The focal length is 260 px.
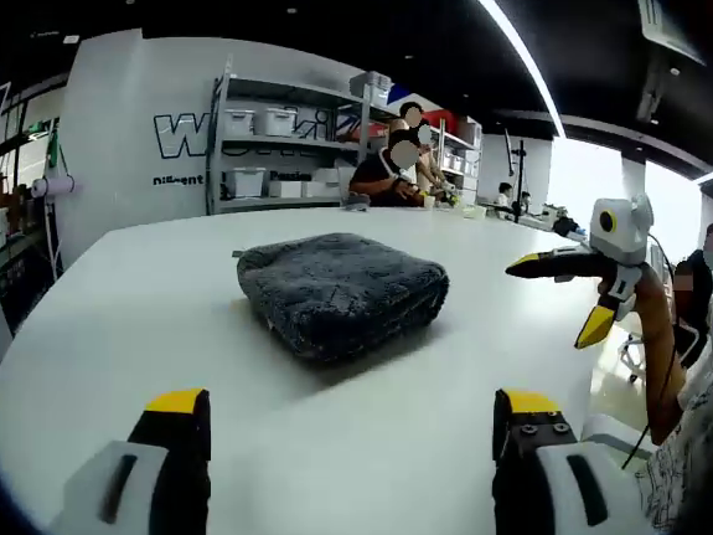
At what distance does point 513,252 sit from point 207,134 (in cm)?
267.7

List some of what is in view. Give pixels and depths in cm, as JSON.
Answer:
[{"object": "seated person", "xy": [387, 179], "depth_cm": 155.0}]

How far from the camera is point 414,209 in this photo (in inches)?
61.36

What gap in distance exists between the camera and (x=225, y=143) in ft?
6.819

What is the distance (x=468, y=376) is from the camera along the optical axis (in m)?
0.196

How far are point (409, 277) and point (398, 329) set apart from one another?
5.1 centimetres

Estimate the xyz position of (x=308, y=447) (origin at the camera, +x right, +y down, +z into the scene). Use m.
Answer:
(-0.030, 0.107, 0.127)

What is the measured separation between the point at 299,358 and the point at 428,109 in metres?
5.185

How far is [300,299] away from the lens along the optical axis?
187 millimetres

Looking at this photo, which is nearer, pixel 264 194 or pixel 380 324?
pixel 380 324

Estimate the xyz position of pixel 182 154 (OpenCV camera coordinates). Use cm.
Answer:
(-166.8, -108.9, 193.0)

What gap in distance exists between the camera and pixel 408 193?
1579 mm

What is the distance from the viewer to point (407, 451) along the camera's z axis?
12.8 cm

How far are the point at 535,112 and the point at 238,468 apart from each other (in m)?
6.455

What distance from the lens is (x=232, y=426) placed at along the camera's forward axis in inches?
5.19

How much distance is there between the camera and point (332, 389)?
0.590ft

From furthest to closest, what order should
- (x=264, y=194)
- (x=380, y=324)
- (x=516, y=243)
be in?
(x=264, y=194), (x=516, y=243), (x=380, y=324)

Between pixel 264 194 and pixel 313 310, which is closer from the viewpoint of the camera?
pixel 313 310
